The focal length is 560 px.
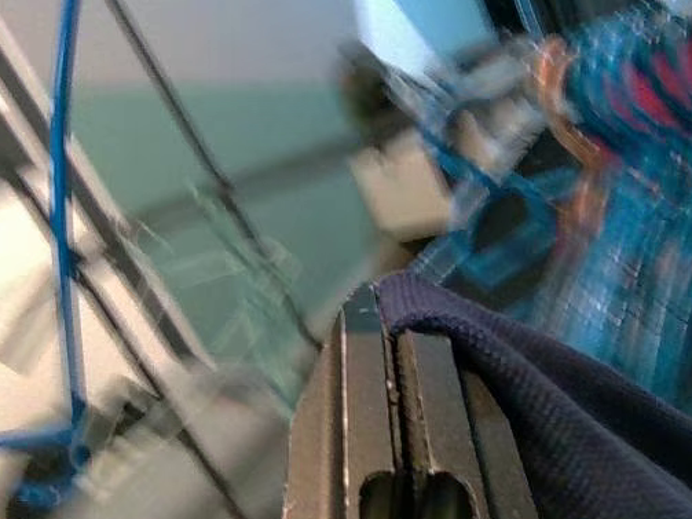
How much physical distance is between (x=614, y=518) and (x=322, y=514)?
1.67 inches

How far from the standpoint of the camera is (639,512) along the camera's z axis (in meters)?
0.080

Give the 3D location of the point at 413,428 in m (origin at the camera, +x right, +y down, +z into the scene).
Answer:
(0.009, 0.022, 0.073)

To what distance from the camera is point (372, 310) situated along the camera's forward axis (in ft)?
0.297

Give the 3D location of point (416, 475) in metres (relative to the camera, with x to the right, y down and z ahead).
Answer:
(0.008, 0.026, 0.069)

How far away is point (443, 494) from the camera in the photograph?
0.067m

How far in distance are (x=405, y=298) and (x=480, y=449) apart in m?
0.029

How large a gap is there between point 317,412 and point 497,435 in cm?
2.4

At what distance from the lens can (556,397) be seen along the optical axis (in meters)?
0.083

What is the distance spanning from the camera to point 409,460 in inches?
2.77

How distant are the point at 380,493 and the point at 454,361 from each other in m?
0.024

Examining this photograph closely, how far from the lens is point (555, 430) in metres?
0.081

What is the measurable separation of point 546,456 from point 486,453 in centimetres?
1.5

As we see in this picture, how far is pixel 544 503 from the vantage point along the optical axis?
8.0cm

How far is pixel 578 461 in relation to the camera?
80mm

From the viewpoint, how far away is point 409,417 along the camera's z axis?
2.92 inches

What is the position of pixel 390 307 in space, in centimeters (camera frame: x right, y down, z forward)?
(0.7, 0.8, 9.1)
